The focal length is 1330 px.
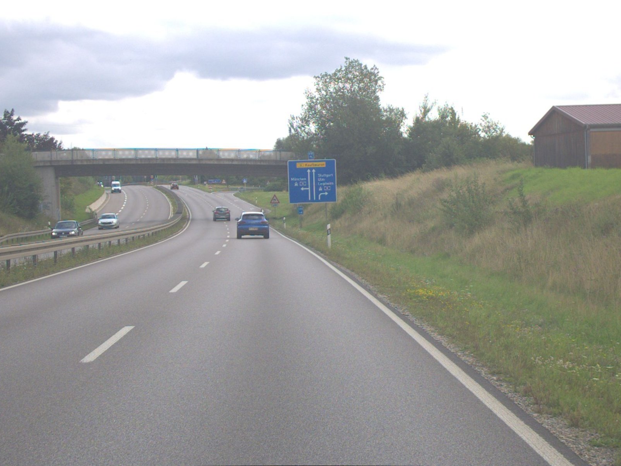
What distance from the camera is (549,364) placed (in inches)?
526

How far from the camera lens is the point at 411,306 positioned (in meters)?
21.9

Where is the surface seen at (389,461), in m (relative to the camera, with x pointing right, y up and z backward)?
(0.49, -1.40, -8.25)

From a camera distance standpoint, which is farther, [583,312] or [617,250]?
[617,250]

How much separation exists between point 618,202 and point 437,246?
18209 millimetres

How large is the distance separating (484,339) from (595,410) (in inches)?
239

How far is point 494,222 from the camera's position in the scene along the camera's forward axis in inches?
1691

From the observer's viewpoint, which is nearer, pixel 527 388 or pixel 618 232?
pixel 527 388

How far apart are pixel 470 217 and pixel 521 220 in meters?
12.7

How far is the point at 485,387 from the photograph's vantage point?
11678 mm

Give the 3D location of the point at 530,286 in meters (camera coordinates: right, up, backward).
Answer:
(4.49, -1.07, -27.16)

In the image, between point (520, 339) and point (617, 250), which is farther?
point (617, 250)

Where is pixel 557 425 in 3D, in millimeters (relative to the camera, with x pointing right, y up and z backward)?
(1846, -1425, -9941)

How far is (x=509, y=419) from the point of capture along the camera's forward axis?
389 inches

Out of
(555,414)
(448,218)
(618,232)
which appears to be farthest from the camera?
(448,218)

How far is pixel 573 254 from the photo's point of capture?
28131 millimetres

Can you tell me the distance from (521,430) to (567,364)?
440cm

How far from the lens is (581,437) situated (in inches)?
369

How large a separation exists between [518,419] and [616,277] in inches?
551

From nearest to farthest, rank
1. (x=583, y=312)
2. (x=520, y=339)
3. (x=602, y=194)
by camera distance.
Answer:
1. (x=520, y=339)
2. (x=583, y=312)
3. (x=602, y=194)

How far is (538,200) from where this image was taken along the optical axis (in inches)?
1660

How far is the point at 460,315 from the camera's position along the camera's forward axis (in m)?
19.7

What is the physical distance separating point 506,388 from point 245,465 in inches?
174
